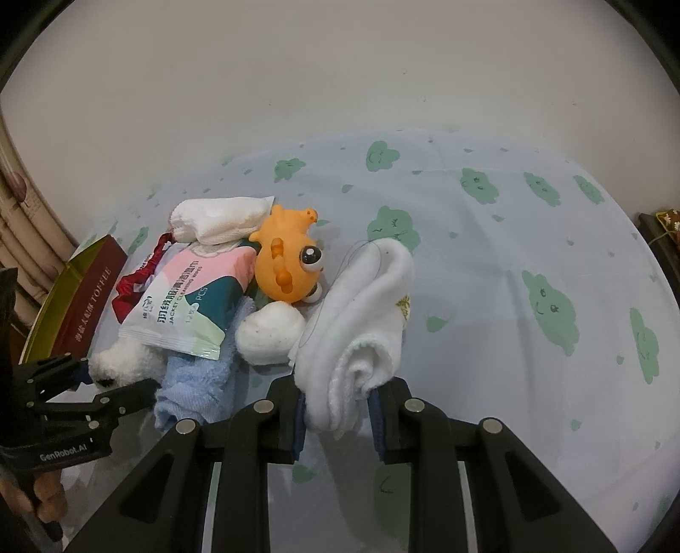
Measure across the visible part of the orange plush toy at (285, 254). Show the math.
Real span ~ 4.0 cm
Edge pixels: (256, 258), (320, 250)
Span in the image = sqrt((320 - 256)**2 + (258 - 250)**2) = 64 px
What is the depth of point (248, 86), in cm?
28.6
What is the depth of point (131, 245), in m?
0.332
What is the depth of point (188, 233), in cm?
19.9
